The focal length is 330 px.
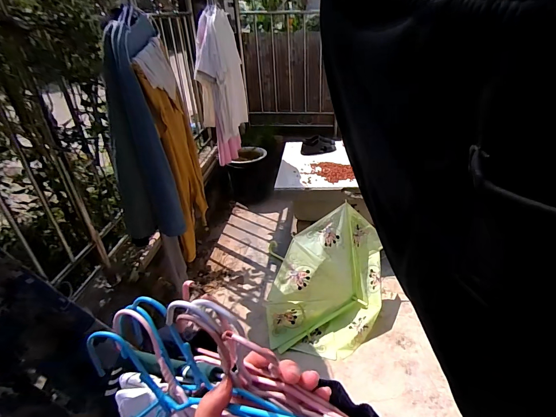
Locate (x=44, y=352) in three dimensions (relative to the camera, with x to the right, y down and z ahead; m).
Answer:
(-0.319, 0.198, 0.478)

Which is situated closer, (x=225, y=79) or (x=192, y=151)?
(x=192, y=151)

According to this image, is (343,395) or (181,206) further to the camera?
(181,206)

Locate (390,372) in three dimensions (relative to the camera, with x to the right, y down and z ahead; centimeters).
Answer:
(52.3, 75.6, 147.6)

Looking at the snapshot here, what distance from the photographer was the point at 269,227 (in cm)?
257.5

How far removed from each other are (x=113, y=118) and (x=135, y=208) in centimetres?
30.6

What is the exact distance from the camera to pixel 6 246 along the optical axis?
193.5cm

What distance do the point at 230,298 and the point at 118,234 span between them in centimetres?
69.9

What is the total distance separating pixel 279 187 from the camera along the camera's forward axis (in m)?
2.017

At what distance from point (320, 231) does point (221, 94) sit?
92.6cm

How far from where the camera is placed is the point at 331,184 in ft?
6.414

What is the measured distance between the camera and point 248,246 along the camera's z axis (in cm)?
236.4

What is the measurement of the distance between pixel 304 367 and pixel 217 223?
139.9 cm

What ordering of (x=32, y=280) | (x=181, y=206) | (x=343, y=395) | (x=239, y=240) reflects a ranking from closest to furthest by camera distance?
(x=343, y=395) < (x=32, y=280) < (x=181, y=206) < (x=239, y=240)

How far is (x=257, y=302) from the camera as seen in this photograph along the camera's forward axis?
6.272 feet

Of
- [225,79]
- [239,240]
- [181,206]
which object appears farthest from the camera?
[239,240]

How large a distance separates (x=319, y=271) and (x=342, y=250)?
18.8 centimetres

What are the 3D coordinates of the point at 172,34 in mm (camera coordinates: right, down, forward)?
(-710, -1175, 2287)

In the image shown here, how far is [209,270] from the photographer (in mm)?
2222

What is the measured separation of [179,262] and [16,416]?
0.818 metres

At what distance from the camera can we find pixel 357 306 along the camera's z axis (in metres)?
1.753

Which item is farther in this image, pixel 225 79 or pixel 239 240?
pixel 239 240

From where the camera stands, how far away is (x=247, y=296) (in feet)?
6.438
